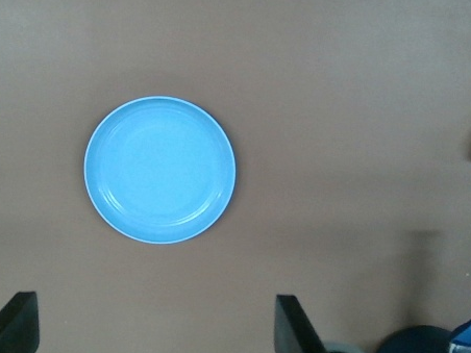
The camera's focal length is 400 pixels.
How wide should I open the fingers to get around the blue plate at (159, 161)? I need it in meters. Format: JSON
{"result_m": 0.197}
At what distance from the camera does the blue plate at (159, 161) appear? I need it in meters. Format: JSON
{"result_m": 0.541}
